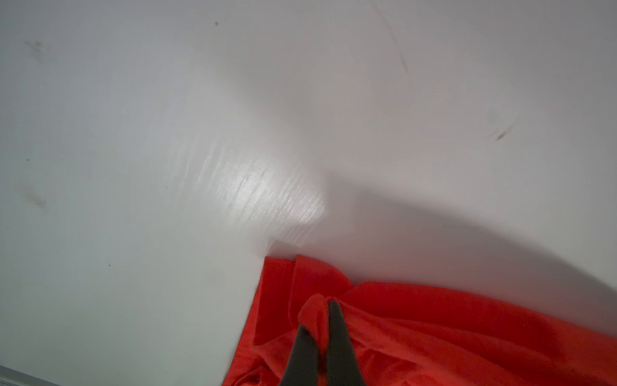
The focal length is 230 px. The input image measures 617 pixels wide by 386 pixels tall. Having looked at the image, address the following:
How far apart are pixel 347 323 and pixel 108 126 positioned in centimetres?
15.5

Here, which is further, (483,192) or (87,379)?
(87,379)

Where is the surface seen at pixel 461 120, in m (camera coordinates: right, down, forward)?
(0.064, -0.028, 0.092)

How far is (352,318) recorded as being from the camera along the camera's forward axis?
0.431ft

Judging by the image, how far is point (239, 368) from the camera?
0.20 meters

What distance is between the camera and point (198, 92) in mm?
98

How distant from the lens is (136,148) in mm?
112

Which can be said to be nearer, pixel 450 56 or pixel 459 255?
pixel 450 56

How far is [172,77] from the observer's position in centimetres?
9.6

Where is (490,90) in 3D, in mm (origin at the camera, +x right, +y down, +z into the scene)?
(72, -38, 86)

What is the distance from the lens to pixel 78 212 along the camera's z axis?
13.5 centimetres

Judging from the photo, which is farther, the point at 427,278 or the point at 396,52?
the point at 427,278

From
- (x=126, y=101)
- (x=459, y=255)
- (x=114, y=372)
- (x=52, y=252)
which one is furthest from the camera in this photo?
(x=114, y=372)

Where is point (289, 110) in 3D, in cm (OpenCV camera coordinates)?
(-0.8, -3.4, 9.8)

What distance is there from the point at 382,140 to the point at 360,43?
0.123 feet

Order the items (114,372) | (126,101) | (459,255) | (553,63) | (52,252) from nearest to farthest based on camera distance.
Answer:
(553,63)
(126,101)
(459,255)
(52,252)
(114,372)

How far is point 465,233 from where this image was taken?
0.386 feet

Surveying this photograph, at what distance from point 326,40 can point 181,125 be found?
0.239 ft

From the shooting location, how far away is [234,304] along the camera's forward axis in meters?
0.16

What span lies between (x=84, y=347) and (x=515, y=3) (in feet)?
1.17

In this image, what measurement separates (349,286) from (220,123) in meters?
0.11

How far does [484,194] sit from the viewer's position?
106 mm

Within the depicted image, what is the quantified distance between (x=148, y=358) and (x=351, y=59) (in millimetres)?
277
